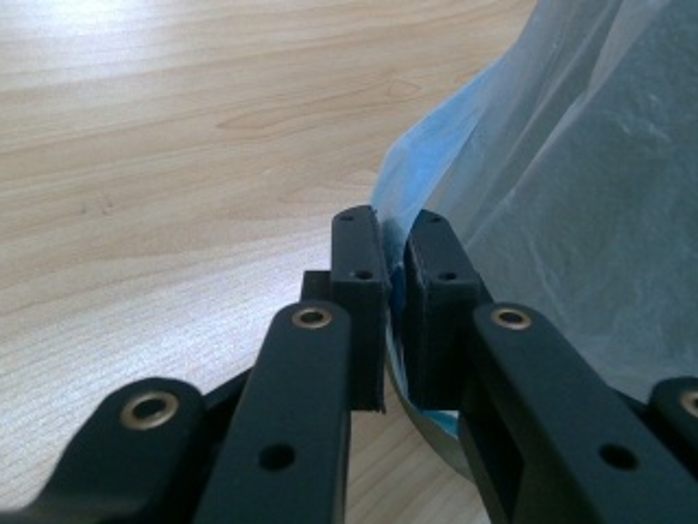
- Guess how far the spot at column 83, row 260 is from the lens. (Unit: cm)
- about 20.2 cm
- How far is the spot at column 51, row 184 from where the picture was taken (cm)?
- about 21.3 cm
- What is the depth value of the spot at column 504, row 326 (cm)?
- about 7.2 cm
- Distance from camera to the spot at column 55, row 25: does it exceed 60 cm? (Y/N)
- N
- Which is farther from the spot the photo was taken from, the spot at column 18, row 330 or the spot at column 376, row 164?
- the spot at column 376, row 164
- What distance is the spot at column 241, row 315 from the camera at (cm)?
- about 21.5 cm
